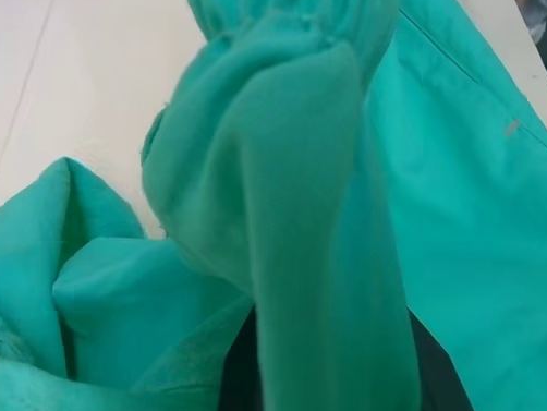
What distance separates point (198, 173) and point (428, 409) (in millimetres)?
49

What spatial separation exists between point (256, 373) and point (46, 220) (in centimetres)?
11.8

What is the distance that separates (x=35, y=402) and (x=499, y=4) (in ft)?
1.212

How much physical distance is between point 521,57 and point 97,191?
285 mm

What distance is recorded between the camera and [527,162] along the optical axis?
18.6 cm

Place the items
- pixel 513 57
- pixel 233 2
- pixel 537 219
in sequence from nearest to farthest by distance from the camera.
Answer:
pixel 233 2 < pixel 537 219 < pixel 513 57

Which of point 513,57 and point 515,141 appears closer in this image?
point 515,141

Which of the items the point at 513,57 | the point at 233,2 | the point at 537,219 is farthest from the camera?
the point at 513,57

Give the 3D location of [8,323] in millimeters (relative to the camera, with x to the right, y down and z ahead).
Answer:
(-79, 35, 127)

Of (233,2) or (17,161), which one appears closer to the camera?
(233,2)

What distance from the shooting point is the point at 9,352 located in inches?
4.53

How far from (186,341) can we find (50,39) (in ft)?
1.155

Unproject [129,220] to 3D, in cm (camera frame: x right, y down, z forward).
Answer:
(-7.5, 0.8, 22.5)

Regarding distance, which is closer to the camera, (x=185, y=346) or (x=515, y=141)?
(x=185, y=346)

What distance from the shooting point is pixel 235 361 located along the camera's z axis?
6.9 centimetres

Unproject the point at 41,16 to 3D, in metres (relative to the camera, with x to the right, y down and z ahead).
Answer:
(-0.199, -0.163, 0.379)

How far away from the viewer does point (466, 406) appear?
2.40 inches

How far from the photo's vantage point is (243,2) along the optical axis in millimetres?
79

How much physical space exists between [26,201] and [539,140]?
0.693 ft

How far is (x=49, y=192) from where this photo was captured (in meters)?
0.165

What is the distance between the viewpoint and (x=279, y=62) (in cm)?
6.8

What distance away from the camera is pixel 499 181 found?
0.189 meters

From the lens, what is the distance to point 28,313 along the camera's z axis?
132 mm
